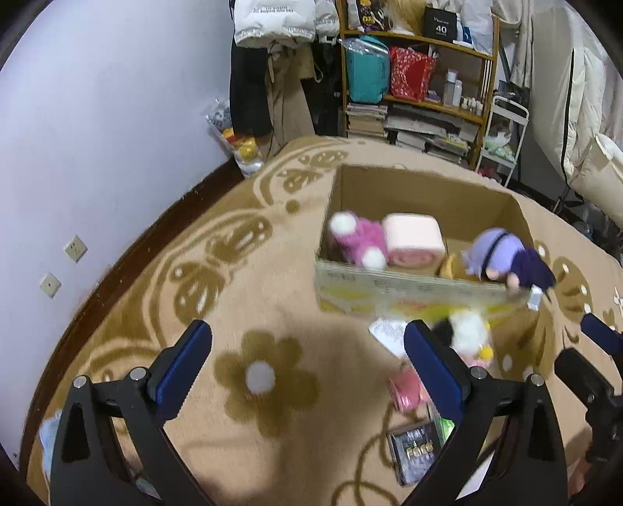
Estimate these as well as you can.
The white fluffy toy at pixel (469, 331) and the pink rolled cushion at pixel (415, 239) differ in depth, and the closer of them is the white fluffy toy.
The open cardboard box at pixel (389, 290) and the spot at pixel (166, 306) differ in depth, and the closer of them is the open cardboard box at pixel (389, 290).
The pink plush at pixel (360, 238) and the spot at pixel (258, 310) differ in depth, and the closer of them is the pink plush at pixel (360, 238).
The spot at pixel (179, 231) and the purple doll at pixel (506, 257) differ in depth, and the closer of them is the purple doll at pixel (506, 257).
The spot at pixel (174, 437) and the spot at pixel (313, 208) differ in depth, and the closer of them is the spot at pixel (174, 437).
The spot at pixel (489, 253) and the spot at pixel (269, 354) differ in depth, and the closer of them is the spot at pixel (489, 253).
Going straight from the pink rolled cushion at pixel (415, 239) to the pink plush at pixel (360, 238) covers 10.3 centimeters.
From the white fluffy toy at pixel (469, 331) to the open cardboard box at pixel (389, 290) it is 10.1 centimeters.
